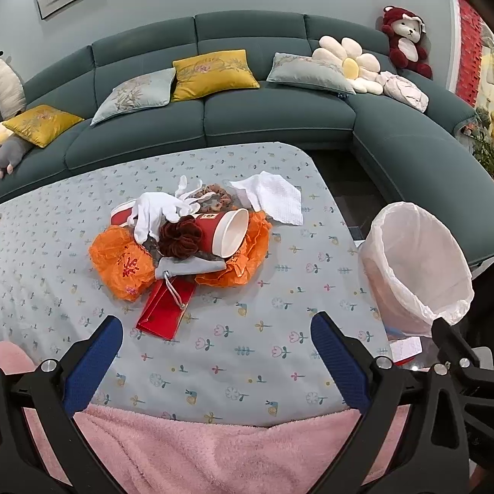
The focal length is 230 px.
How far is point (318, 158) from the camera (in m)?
1.20
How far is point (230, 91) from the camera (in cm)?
94.0
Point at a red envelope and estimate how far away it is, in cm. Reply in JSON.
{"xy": [162, 314], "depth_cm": 31.3}
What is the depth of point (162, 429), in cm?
20.6
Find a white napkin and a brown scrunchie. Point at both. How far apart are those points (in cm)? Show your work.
White napkin: pixel (265, 191), depth ~ 40.5 cm
Brown scrunchie: pixel (179, 239), depth ~ 33.7 cm
Difference across the image ~ 16.8 cm
Depth difference = 40.5 - 33.7 = 6.8 cm
Total distance = sqrt(difference across the image**2 + depth difference**2) = sqrt(16.8**2 + 6.8**2) = 18.1 cm
